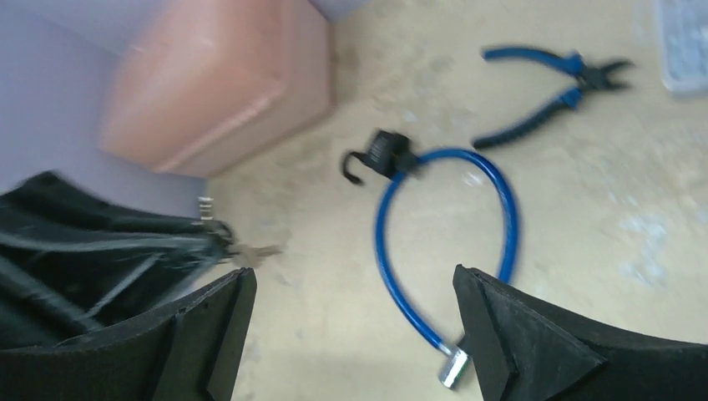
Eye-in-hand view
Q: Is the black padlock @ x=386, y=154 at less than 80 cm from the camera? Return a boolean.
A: true
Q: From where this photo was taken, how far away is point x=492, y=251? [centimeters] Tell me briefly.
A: Close to 37.3 cm.
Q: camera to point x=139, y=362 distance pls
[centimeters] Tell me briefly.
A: Somewhere near 7.0 cm.
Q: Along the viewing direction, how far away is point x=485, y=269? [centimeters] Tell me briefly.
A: It's roughly 37.4 cm from the lens.
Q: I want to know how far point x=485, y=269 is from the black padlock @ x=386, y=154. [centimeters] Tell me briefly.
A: They're about 18.0 cm apart.
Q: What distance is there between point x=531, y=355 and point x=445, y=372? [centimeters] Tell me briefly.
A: I'd say 30.1 cm.
